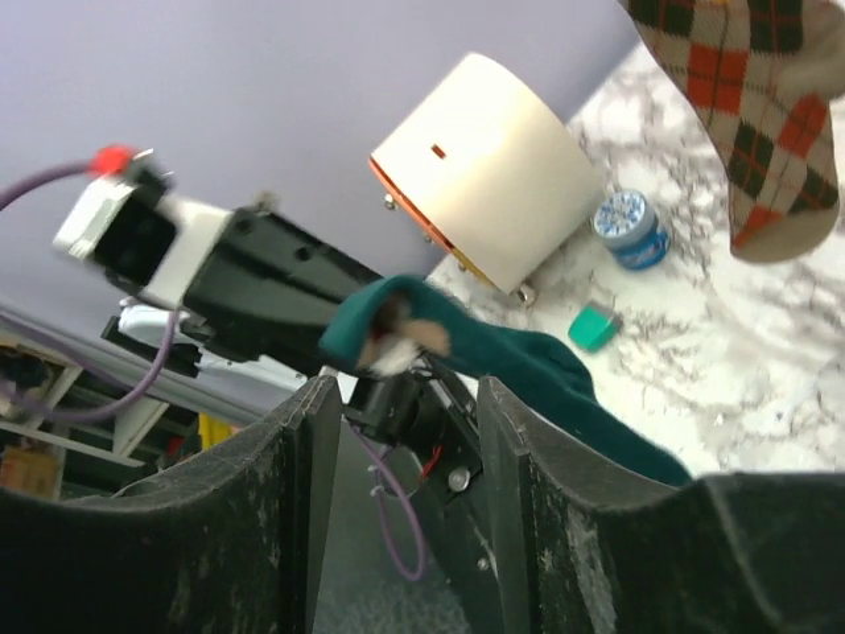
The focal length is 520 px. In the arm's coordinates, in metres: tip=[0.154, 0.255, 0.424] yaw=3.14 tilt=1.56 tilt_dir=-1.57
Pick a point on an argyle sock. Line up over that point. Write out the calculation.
Argyle sock: at (758, 65)
Going straight down, the gripper lands at: (740, 608)
Gap right in the image ≈ 0.148 m
Gap up in the image ≈ 0.192 m
Image right, in the arm's axes = (cos(yaw), sin(yaw)) = (cos(3.14), sin(3.14)) = (-1.000, 0.002)
Image up, in the arm's axes = (-sin(yaw), cos(yaw)) = (-0.002, -1.000)
Move = gap right · image right + gap up · image up = 0.148 · (-1.000, 0.002) + 0.192 · (-0.002, -1.000) = (-0.148, -0.192) m
New position = tip + move = (0.154, 0.255) + (-0.148, -0.192) = (0.006, 0.063) m
Length of the move = √((-0.148)² + (-0.192)²) = 0.242 m
Lined up before the move (within 0.02 m)? 0.242 ≥ 0.02, so no
